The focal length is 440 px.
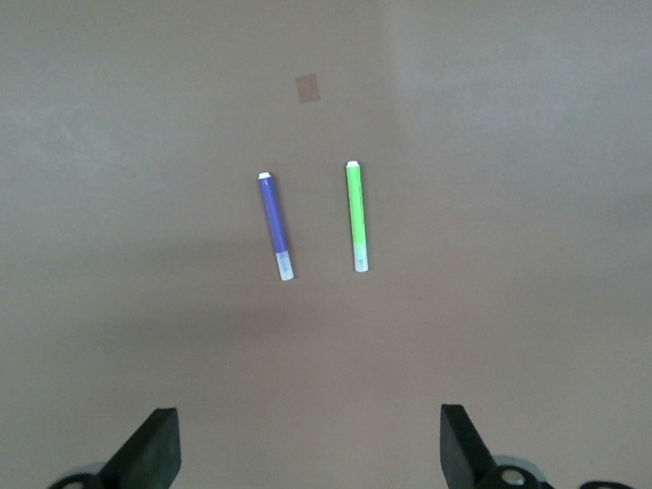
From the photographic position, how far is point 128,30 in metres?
0.514

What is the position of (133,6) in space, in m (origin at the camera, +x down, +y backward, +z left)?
(-0.272, -0.508, 0.219)

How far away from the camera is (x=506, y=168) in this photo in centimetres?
50.9

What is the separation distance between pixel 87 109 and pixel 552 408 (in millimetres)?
690

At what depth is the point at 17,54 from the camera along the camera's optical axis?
20.80 inches

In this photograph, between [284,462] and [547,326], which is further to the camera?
[284,462]

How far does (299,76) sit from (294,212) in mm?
157

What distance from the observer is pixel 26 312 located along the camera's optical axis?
1.936 ft

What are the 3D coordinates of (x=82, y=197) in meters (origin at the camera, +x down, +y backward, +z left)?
(-0.058, -0.555, 0.302)

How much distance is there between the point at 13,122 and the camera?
21.42 inches

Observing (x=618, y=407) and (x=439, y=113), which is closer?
(x=439, y=113)

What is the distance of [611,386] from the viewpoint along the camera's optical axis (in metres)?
0.548

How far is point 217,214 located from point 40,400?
0.367m

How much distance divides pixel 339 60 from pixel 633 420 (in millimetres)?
584

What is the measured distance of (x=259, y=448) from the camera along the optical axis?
0.603 meters

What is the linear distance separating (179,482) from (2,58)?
0.589m

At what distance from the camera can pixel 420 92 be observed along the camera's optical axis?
50.2cm

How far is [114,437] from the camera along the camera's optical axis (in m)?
0.616

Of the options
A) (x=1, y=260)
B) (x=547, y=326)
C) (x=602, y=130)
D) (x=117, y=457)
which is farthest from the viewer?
(x=1, y=260)

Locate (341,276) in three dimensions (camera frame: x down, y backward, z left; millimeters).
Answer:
(40, -549, -20)

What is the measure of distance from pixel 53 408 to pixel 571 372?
2.281ft

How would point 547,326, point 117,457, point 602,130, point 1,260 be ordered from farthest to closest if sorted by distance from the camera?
point 1,260 → point 547,326 → point 602,130 → point 117,457

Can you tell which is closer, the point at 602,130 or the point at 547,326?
the point at 602,130
